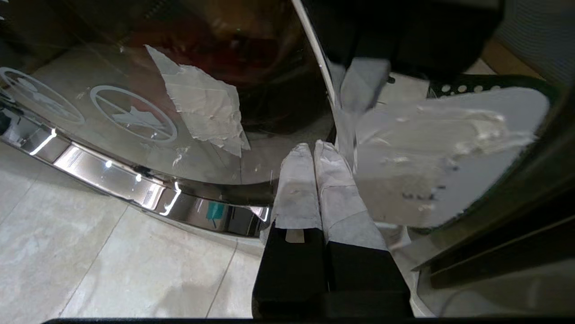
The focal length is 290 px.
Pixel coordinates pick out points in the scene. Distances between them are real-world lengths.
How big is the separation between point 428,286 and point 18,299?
0.918 metres

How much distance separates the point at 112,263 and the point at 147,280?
111 mm

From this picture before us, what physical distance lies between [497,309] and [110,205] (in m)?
0.853

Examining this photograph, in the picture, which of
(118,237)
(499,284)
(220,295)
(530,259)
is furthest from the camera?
(118,237)

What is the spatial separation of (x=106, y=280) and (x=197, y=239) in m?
0.232

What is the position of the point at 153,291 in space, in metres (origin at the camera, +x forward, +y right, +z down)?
(0.657, -0.302, 0.297)

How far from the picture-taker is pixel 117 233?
0.738 meters

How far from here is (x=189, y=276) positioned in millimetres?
662

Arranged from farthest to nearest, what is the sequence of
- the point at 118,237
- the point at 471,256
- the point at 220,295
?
the point at 118,237, the point at 220,295, the point at 471,256

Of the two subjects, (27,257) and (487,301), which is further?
(27,257)

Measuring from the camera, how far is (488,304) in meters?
0.343

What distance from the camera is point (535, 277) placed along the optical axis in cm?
24.2

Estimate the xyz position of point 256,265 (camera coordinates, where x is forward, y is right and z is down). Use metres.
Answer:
(0.656, -0.067, 0.236)

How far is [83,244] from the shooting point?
73.6 cm

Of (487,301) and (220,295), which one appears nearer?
(487,301)

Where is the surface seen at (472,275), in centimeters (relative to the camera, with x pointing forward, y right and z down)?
(33.4, 22.0, 13.4)

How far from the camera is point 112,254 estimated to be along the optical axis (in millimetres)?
714

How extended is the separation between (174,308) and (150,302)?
60mm

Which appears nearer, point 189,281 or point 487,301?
point 487,301

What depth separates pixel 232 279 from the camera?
646 millimetres

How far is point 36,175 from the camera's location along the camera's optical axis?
0.848 metres

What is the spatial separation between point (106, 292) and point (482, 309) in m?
0.750

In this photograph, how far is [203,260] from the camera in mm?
675
